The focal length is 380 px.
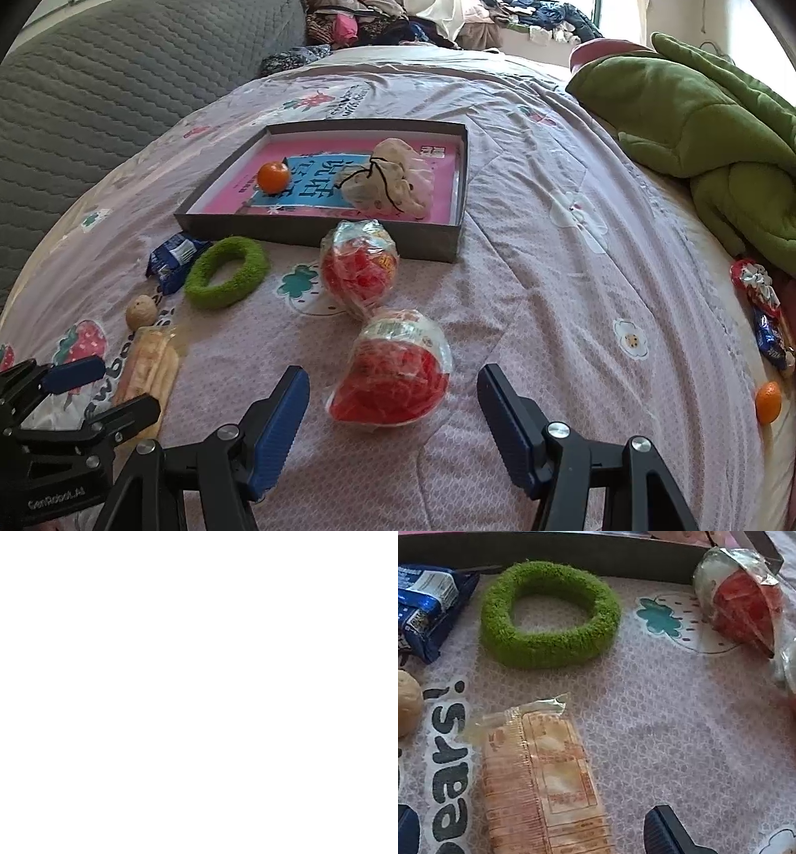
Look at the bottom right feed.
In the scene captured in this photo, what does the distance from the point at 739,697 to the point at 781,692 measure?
1.41 inches

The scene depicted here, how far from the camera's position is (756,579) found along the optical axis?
7.61 inches

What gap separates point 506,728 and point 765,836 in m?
0.123

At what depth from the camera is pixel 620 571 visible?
24.8 centimetres

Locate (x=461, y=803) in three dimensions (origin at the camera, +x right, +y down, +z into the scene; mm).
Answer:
(-54, 45, 141)

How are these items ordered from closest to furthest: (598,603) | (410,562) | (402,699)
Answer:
(402,699) → (598,603) → (410,562)

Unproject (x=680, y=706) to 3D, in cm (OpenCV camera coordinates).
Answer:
(4.1, 0.7, 18.5)

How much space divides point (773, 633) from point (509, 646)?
14.8 cm

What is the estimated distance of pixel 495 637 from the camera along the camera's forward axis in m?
0.179

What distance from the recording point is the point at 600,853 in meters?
0.115

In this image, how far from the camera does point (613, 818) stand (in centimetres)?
14.6

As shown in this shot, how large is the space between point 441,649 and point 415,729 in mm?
51

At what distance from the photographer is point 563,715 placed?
14.5 cm

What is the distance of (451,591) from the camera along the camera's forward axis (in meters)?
0.195

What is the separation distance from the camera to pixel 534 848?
0.370ft

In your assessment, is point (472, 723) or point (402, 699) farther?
point (472, 723)

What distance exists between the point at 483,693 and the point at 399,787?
0.061 meters

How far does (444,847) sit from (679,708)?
12.4cm

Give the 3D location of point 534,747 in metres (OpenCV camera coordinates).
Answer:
(-0.022, 0.020, 0.132)

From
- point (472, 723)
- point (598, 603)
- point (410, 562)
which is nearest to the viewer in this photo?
point (472, 723)

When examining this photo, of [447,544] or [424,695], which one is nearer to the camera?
[424,695]

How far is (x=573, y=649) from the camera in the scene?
0.586ft
